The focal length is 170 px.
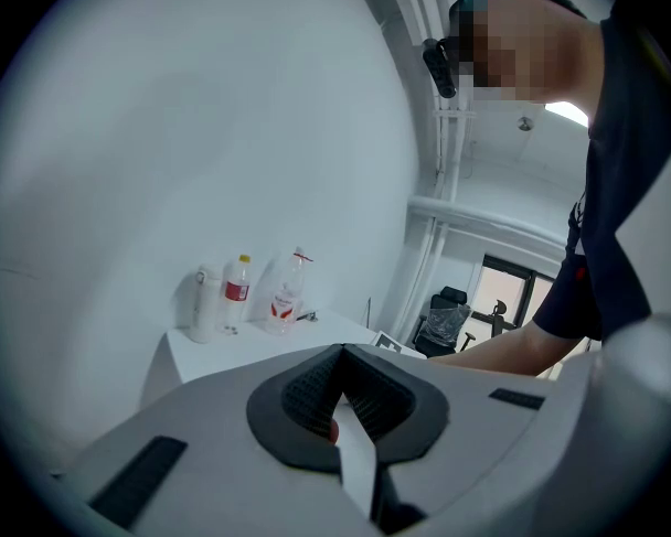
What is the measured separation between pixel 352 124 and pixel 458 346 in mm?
2788

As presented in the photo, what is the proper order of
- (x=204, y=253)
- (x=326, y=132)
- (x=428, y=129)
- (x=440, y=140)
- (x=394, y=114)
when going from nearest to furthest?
(x=204, y=253), (x=326, y=132), (x=394, y=114), (x=440, y=140), (x=428, y=129)

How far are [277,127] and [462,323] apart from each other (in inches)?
99.00

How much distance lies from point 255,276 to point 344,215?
1.830 ft

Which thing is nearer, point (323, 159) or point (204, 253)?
point (204, 253)

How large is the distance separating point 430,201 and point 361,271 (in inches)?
53.33

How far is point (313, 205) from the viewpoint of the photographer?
0.663m

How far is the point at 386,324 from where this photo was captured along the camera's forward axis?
7.602 ft

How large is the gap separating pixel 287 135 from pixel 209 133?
252mm

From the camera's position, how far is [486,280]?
6.346 ft

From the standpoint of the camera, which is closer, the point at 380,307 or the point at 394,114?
the point at 394,114

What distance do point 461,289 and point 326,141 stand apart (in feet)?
7.733

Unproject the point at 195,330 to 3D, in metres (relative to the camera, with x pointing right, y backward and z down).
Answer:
(-0.357, -0.344, 0.160)

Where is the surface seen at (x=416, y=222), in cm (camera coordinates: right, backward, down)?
(118.3, -222.7, -67.6)

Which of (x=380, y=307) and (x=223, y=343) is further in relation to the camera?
(x=380, y=307)

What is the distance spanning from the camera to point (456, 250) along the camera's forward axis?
1978mm

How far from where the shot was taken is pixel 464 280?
1.921 metres

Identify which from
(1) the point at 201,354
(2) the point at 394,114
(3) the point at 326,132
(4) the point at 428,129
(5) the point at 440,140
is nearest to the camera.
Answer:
(1) the point at 201,354

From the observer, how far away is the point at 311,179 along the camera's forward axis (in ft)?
1.969

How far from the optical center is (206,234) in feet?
1.215

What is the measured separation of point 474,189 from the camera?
1729 millimetres

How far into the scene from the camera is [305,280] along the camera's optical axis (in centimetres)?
76.9

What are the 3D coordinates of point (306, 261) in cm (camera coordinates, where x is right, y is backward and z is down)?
(-13.1, -73.6, -2.9)
